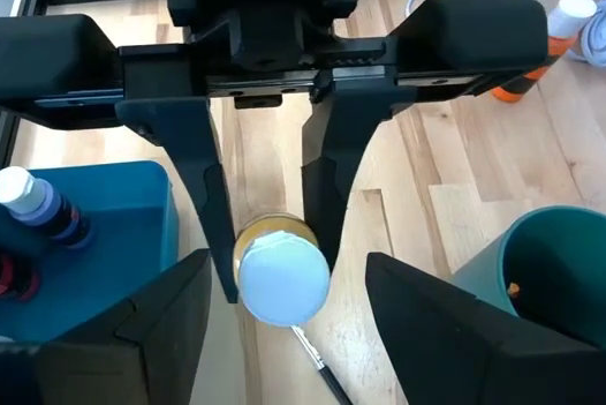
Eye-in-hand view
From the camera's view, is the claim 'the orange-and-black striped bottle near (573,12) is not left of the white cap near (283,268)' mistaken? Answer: no
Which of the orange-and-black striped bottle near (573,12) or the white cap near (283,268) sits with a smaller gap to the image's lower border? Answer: the white cap
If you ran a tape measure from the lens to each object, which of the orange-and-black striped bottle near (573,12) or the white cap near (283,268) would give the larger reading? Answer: the orange-and-black striped bottle
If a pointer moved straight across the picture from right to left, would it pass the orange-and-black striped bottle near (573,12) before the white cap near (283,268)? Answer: yes
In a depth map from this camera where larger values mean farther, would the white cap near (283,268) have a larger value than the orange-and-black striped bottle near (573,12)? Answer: no
